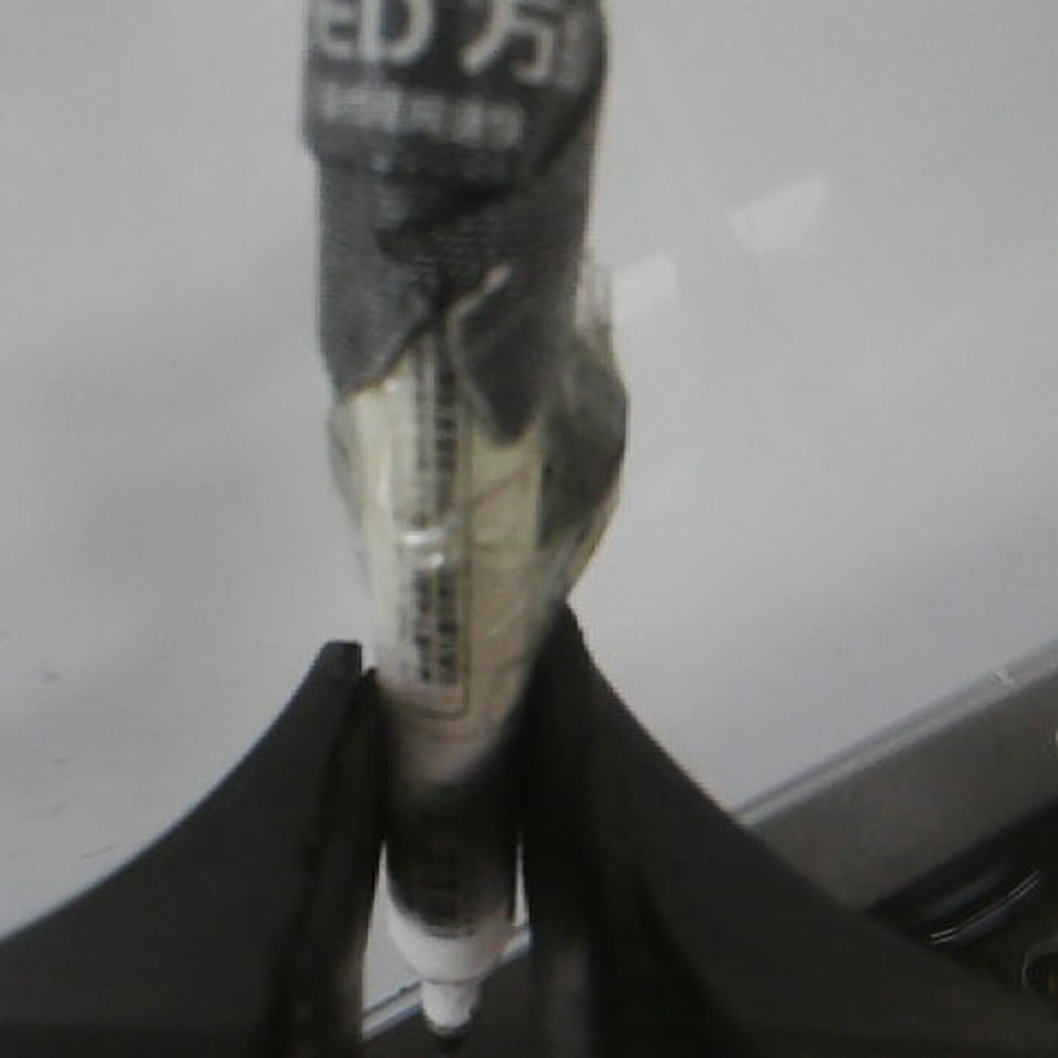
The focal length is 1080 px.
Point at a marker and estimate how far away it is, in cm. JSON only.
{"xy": [450, 109], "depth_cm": 7.1}
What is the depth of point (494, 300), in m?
0.079
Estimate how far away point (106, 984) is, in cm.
6.0
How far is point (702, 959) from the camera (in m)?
0.066
